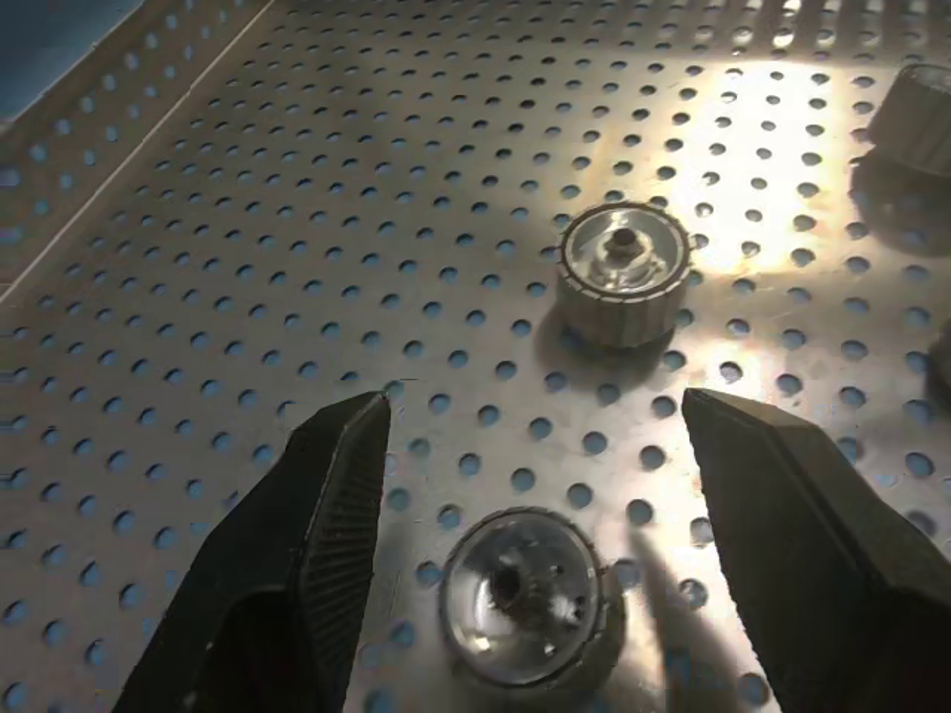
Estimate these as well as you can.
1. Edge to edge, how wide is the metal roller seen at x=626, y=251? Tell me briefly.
The physical width of the metal roller seen at x=626, y=251 comes out to 3 cm.
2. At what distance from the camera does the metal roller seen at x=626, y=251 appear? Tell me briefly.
The z-distance from the camera to the metal roller seen at x=626, y=251 is 15 cm.
